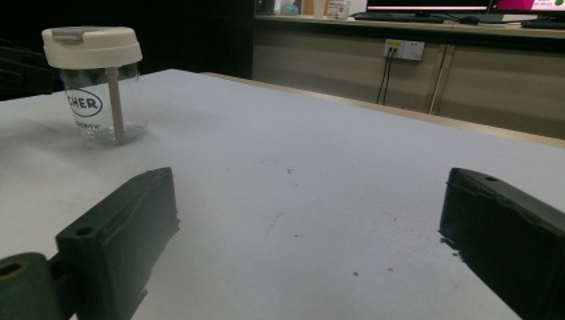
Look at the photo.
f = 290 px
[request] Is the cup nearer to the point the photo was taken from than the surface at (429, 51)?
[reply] yes
